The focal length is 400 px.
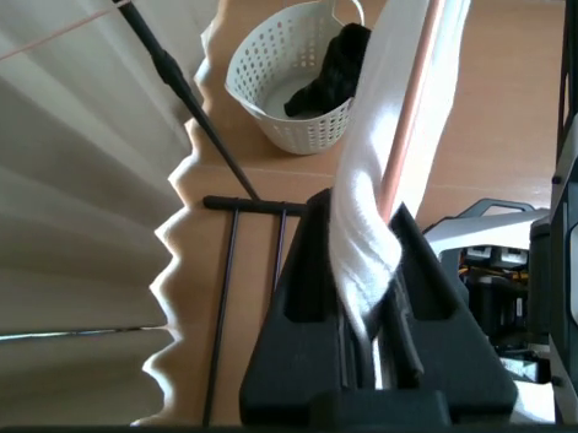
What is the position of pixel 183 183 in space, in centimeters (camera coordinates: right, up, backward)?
(-37.6, 12.0, -147.4)

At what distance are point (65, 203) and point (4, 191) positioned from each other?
0.136 meters

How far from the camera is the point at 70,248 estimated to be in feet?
2.759

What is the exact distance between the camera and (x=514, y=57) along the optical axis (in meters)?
1.434

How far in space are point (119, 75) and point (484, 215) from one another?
99.5 cm

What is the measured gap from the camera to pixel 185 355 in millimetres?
1323

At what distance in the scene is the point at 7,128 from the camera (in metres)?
0.654

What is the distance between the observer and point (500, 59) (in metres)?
1.442

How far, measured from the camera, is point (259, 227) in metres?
1.394

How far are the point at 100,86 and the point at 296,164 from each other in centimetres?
72.0

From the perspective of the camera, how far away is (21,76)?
26.46 inches

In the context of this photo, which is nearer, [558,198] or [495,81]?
[558,198]

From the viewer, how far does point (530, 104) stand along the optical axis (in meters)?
1.376

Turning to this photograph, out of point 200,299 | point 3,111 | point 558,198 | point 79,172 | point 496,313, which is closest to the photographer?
point 558,198

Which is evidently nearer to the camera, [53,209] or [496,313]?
[53,209]

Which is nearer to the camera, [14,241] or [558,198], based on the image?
[558,198]

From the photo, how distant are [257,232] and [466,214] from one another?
2.241ft

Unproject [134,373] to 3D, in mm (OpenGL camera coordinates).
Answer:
(-440, -451, -1176)

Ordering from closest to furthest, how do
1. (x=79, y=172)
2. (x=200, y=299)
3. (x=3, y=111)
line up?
(x=3, y=111) → (x=79, y=172) → (x=200, y=299)

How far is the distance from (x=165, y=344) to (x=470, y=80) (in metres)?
1.417

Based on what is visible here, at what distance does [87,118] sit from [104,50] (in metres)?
0.143

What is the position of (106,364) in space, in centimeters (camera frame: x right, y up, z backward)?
(-44.7, -36.6, -101.6)

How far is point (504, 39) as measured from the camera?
57.41 inches
